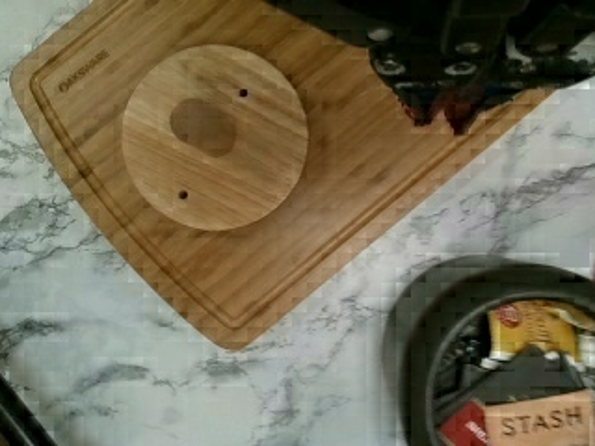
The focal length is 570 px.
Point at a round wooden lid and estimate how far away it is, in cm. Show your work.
Pixel: (214, 119)
Opposite edges: (150, 72), (280, 203)
Size in the image = √((280 − 150)² + (203 − 72)²) = 185 px
Physical size ≈ 14.1 cm
Depth = focal length × physical size ÷ size in the image = 570 × 14.1 ÷ 185 = 43.4 cm
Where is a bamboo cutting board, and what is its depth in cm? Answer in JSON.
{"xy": [235, 270], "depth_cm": 46.1}
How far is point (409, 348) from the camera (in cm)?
35.0
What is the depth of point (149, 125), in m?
0.440
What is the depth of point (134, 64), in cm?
46.6
